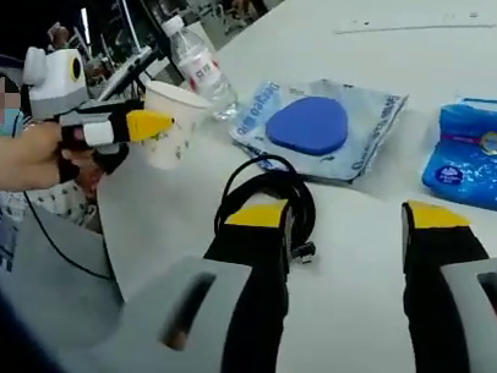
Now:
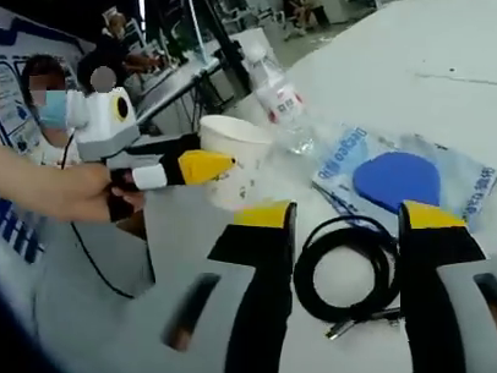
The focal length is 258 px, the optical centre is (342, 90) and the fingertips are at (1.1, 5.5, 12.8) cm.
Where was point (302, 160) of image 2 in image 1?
[227, 124]
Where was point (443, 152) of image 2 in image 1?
[349, 90]
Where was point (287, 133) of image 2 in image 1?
[211, 100]
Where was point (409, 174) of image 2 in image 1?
[317, 115]
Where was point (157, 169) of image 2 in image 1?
[105, 125]
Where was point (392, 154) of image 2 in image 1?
[302, 100]
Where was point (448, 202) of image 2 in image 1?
[354, 134]
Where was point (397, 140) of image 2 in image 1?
[306, 88]
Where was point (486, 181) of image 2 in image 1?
[390, 108]
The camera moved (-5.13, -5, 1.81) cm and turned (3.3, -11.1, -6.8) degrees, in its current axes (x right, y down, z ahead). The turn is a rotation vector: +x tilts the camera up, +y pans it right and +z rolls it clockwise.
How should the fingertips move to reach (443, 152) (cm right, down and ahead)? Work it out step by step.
Same point in image 1: (349, 90)
Lens distortion: too large to triangulate
Depth ≈ 27.4 cm
Right of the camera ≈ 11.5 cm
Down from the camera ≈ 7.1 cm
From the fingertips = (right, down, depth) − fingertips = (11.5, 7.1, 27.4) − (1.1, 5.5, 12.8) = (10.4, 1.6, 14.6) cm
If I closed now, would that point be between the fingertips? no
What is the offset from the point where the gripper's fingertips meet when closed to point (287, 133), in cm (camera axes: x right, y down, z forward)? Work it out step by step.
Same point in image 1: (211, 100)
Lens distortion: too large to triangulate
Depth ≈ 37.1 cm
Right of the camera ≈ -8.2 cm
Down from the camera ≈ 6.4 cm
From the fingertips = (right, down, depth) − fingertips = (-8.2, 6.4, 37.1) − (1.1, 5.5, 12.8) = (-9.3, 0.9, 24.3) cm
If I closed now, would that point be between the fingertips? no
